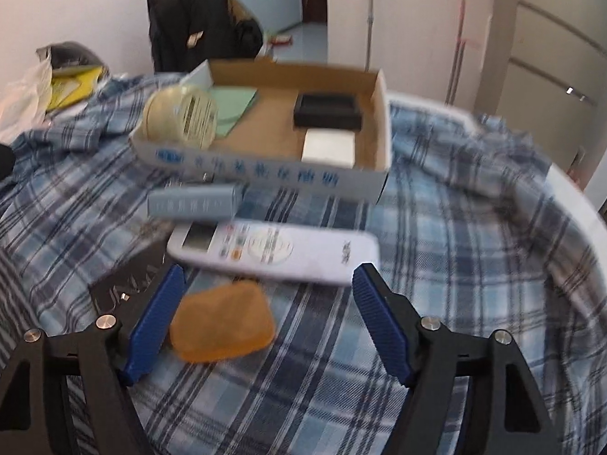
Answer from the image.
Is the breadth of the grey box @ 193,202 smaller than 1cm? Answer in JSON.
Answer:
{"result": false}
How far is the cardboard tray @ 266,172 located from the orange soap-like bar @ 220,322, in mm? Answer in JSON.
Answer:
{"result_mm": 122}
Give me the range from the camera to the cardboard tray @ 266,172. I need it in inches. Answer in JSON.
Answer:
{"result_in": 8.9}
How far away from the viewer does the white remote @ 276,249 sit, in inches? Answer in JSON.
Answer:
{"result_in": 7.0}
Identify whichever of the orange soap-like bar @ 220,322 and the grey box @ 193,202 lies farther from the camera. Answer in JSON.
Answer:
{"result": "grey box"}
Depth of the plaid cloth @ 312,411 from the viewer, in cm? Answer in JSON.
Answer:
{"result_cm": 11.6}
